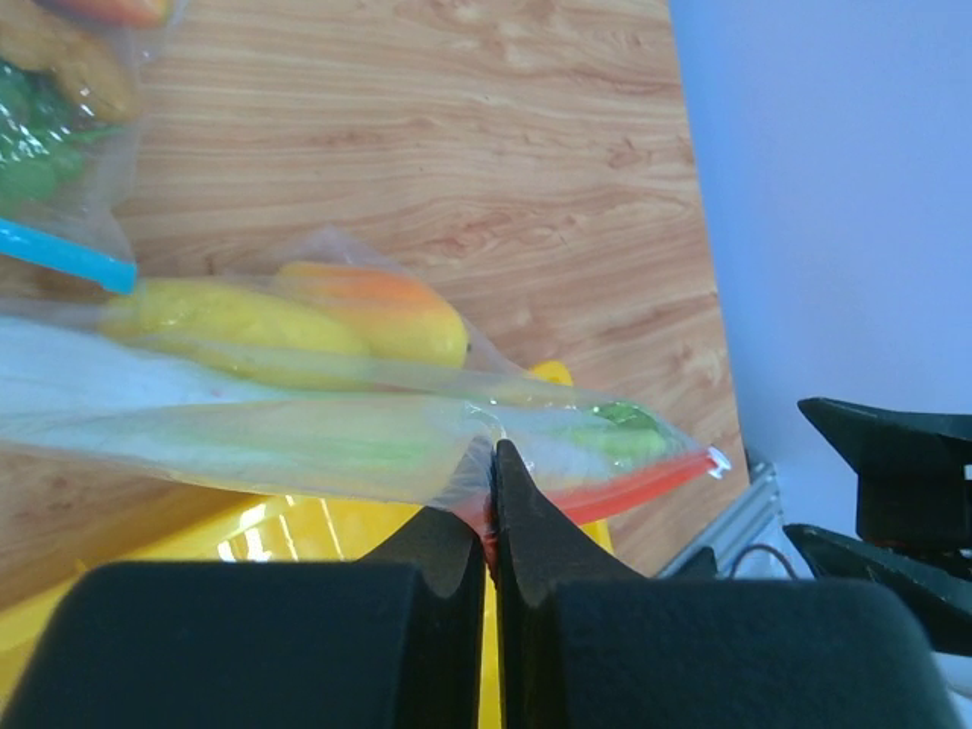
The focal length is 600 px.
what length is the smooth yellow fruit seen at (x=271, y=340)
4.6 in
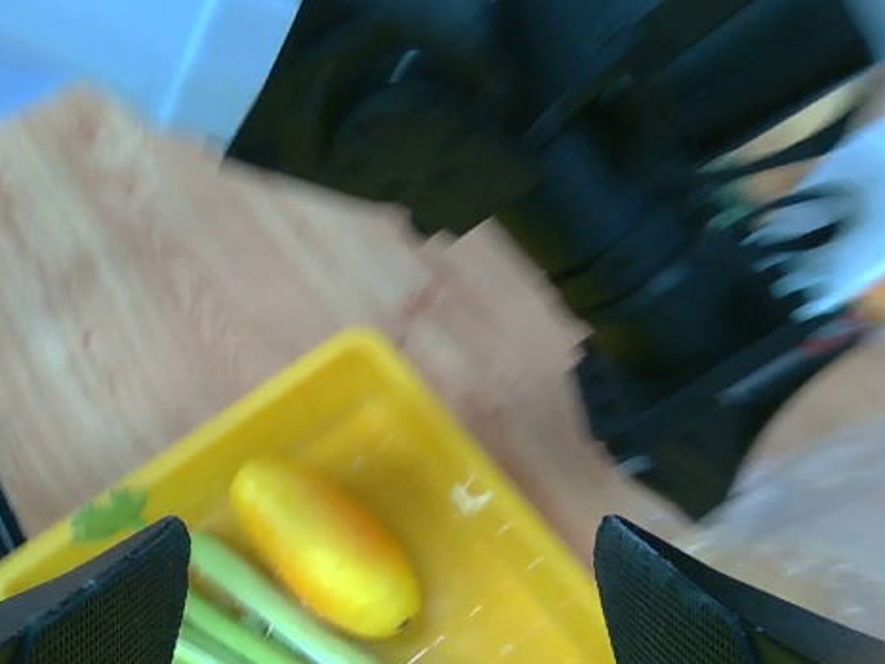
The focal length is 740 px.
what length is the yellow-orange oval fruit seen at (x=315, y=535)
4.9 in
